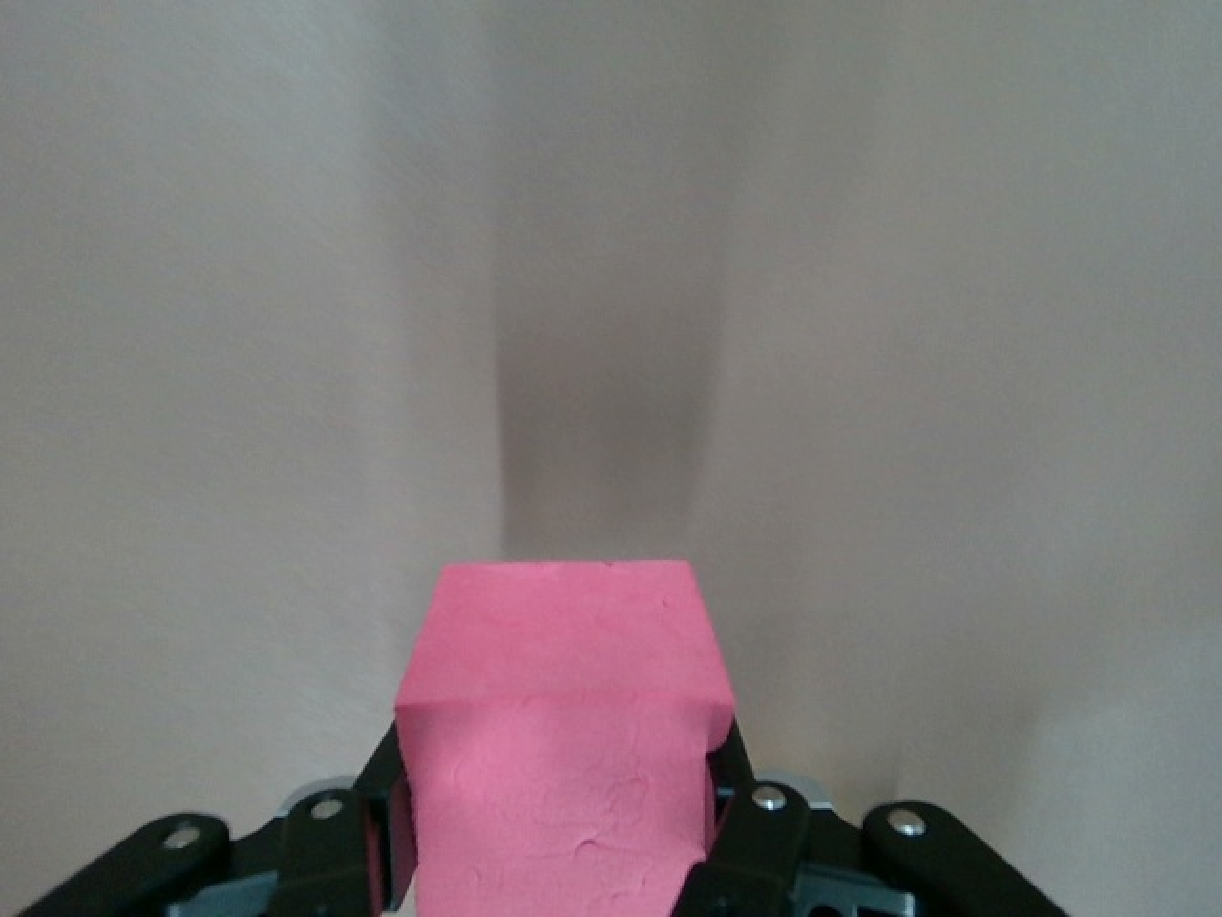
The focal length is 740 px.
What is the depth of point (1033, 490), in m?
0.273
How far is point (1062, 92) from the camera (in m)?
0.235
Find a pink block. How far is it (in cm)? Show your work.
Location: (566, 702)
Edges: (401, 739), (724, 739)
Apparent size = 724 − 401 = 323 px
True size ≈ 5.6 cm
Depth = focal length × true size ÷ apparent size = 740 × 5.6 ÷ 323 = 12.8 cm
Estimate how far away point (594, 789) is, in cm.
13.2
